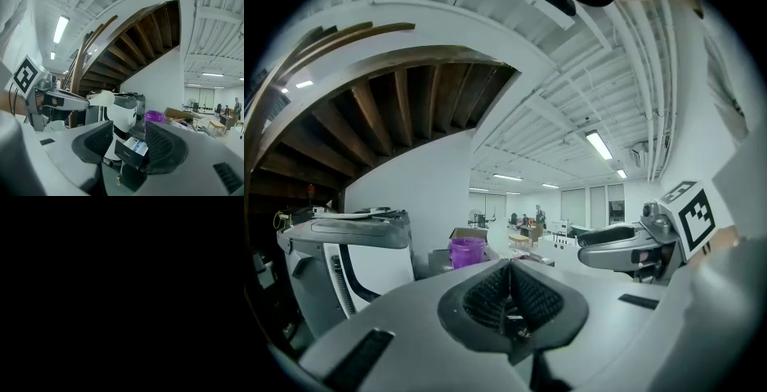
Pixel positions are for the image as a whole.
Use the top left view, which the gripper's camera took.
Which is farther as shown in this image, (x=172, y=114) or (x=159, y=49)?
(x=159, y=49)

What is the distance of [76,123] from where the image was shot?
1.482 metres

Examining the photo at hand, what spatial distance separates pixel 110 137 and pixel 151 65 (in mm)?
2041

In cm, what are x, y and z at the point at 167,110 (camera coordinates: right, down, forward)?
(84.4, 26.3, 117.7)

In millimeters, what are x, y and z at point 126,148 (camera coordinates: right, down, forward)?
(20, 312, 396)

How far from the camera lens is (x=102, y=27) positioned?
2.857 feet

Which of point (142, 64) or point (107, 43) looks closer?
point (107, 43)

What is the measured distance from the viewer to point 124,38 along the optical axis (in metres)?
0.869

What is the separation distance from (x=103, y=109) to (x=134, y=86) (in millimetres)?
1448

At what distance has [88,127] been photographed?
7.5 cm

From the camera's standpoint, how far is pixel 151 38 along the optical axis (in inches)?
39.98

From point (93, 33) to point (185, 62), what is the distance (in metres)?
3.089

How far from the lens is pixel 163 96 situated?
162.0cm

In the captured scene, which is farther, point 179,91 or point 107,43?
point 179,91

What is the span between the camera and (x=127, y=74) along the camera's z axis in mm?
1968

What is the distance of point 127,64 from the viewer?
58.95 inches

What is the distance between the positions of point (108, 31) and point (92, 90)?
1567mm

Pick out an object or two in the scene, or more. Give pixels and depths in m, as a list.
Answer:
- scoop (101,97): 0.203 m
- drawer (134,148): 0.447 m
- bucket (154,116): 0.472 m
